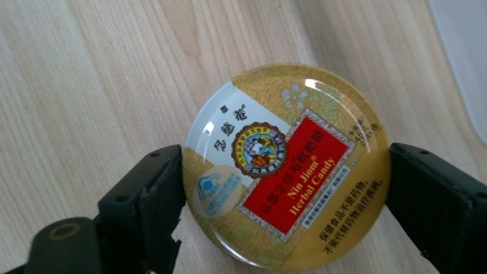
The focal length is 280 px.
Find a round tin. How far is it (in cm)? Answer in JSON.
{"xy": [286, 161], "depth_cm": 7.9}
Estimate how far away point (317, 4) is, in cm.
11.2
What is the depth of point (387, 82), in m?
0.116
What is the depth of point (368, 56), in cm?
11.5
